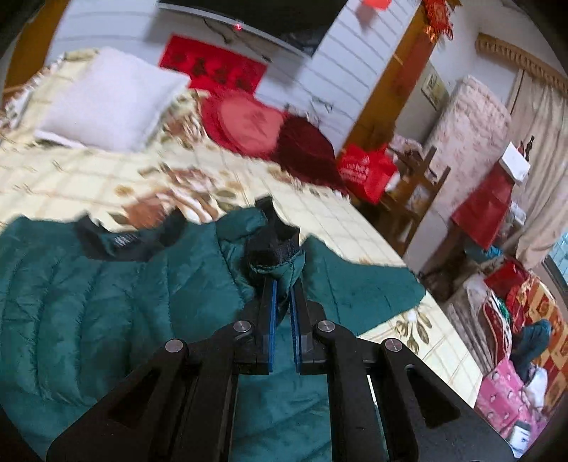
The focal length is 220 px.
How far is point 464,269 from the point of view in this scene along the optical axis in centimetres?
129.0

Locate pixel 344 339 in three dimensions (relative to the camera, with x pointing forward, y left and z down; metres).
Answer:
(0.065, -0.021, 0.036)

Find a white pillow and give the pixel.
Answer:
(106,103)

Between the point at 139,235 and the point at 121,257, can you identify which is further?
the point at 139,235

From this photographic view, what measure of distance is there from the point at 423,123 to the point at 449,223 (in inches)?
33.62

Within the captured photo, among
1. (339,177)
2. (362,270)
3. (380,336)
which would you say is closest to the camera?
(380,336)

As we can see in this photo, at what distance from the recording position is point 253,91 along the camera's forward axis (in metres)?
0.886

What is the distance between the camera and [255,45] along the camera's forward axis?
716 mm

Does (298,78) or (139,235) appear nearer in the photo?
(139,235)

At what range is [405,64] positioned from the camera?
0.945 metres

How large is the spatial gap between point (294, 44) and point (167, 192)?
82.3cm

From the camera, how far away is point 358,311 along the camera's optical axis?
1.054 feet

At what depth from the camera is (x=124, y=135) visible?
1.454 ft

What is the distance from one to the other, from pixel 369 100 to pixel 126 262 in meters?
1.429

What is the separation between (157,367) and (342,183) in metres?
1.198

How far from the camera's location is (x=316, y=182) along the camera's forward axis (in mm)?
973

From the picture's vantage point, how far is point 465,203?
1.236m

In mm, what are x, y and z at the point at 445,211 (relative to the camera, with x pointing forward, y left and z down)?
(1317, -1251, -165)
